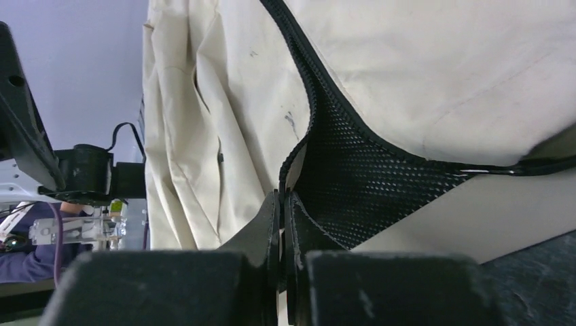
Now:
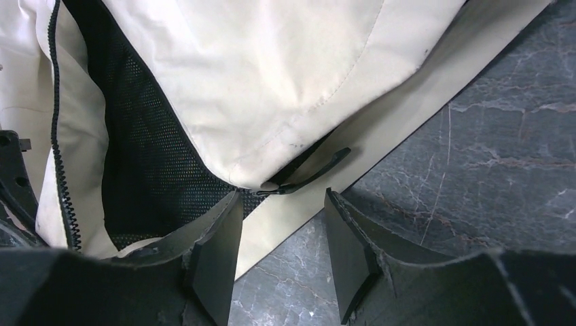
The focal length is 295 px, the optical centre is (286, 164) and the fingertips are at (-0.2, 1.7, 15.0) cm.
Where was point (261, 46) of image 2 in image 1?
out of view
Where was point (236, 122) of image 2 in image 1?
[426, 58]
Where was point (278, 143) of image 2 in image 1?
[558, 69]
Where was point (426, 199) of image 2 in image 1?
out of view
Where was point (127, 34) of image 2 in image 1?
out of view
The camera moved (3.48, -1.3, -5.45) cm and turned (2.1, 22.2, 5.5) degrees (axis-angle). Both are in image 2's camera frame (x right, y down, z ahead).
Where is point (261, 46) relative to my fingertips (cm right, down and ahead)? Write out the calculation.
Same point in image 1: out of view, so can't triangulate
Estimated depth ≈ 16.5 cm
Right of the camera = (x - centre x) * depth / focal length = (261 - 286) * 16.5 / 295 = -1.4 cm
Down from the camera = (y - centre y) * depth / focal length = (46 - 164) * 16.5 / 295 = -6.6 cm
Offset = (right, down, depth) - fingertips = (-1.4, -6.6, 16.5) - (-0.2, 1.7, 15.0) = (-1.2, -8.3, 1.5) cm
Between the fingers? no
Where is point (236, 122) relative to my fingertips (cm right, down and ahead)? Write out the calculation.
Same point in image 1: (426, 58)
Lens distortion: small
Corrected for the turn = (426, 58) rotated by (-2.1, -22.2, -5.5) degrees = (293, 73)
Disparity in x = 293 - 236 = 57 px
Pixels from centre = 293 - 286 = 7 px
Depth = (focal length * move right - pixels from centre * move ahead) / disparity = (295 * 3.48 - 7 * (-5.45)) / 57 = (1026.6 - (-38.15)) / 57 = 1064.75 / 57 = 18.7 cm
Right of the camera = (x - centre x) * depth / focal length = (236 - 286) * 18.7 / 295 = -3.2 cm
Down from the camera = (y - centre y) * depth / focal length = (122 - 164) * 18.7 / 295 = -2.7 cm
Offset = (right, down, depth) - fingertips = (-3.2, -2.7, 18.7) - (-0.2, 1.7, 15.0) = (-3.0, -4.4, 3.7) cm
Between the fingers? no
